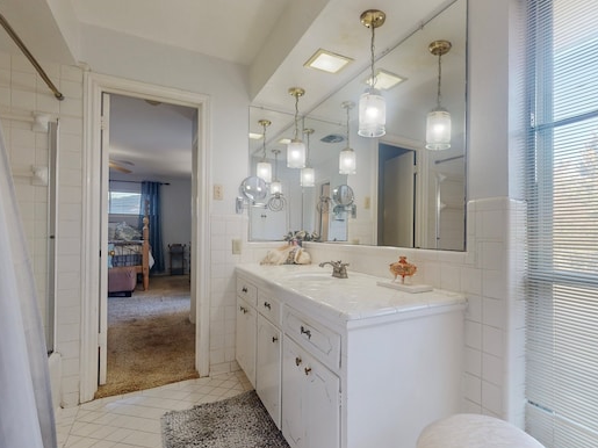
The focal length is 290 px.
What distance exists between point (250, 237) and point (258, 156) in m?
0.70

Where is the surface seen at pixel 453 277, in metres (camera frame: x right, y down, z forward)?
(0.68, 0.24, 1.28)

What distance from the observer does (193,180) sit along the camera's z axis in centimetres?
309

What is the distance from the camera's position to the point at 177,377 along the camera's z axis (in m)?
2.22

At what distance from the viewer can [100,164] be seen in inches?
80.4

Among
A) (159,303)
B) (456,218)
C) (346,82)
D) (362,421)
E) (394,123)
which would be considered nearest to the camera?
(362,421)

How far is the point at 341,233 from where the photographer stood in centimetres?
217

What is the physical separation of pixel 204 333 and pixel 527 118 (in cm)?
233

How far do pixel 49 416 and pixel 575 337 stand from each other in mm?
1901

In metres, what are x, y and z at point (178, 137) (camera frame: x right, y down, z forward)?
(-1.76, -1.26, 4.32)

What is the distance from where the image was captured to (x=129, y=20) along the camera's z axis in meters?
1.97

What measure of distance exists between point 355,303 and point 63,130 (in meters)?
2.14

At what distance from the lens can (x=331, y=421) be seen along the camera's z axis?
1.03 m

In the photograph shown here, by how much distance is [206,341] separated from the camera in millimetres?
2255

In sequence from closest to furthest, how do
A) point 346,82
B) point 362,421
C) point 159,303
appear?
point 362,421
point 346,82
point 159,303

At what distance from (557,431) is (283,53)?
2.22m

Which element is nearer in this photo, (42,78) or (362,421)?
(362,421)

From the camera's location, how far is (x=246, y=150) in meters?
2.44

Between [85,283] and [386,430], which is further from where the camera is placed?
[85,283]

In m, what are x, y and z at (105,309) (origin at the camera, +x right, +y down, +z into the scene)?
(-1.36, 0.60, 2.07)

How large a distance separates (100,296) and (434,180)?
2.25 meters

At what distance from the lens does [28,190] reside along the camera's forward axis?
184 cm
